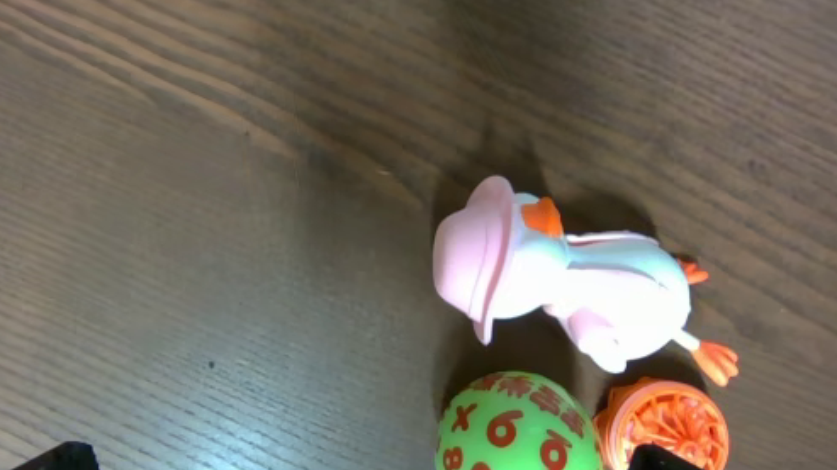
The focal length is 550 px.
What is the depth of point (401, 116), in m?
0.261
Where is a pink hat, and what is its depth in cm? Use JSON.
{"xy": [474, 250], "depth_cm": 21.7}
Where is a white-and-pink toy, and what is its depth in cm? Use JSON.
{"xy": [603, 279], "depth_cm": 21.7}
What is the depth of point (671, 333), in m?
0.223
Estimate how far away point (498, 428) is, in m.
0.203
